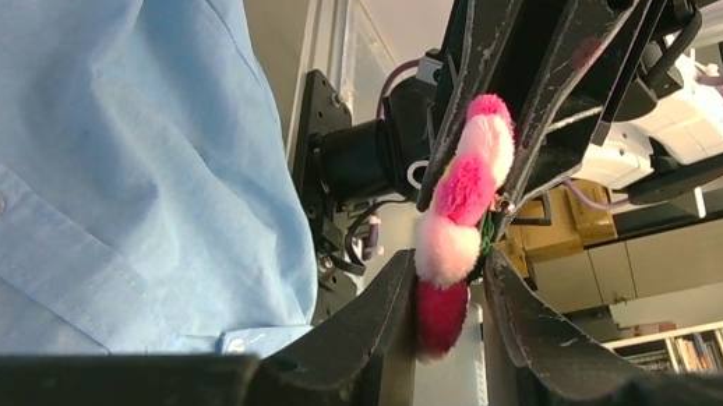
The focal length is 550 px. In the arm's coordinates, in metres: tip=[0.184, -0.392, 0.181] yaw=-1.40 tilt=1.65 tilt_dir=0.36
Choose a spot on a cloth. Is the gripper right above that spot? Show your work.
Cloth: pixel (151, 232)
Where the gripper would land: (38, 377)
Offset right in the image ≈ -0.006 m (measured in the arm's xy plane; from this camera angle, the point appears right of the landing spot)
Offset up in the image ≈ 0.061 m
Image right, in the arm's axes = (cos(yaw), sin(yaw)) = (cos(-1.40), sin(-1.40)) = (0.170, -0.985)
Image up, in the arm's axes = (-sin(yaw), cos(yaw)) = (0.985, 0.170)
Move = offset right * image right + offset up * image up = -0.006 * (0.170, -0.985) + 0.061 * (0.985, 0.170) = (0.059, 0.016) m
New position = tip + move = (0.184, -0.392) + (0.059, 0.016) = (0.243, -0.376) m
Length of the move = sqrt(0.059^2 + 0.016^2) = 0.061 m
Lined up (within 0.02 m)? 0.061 >= 0.02, so no
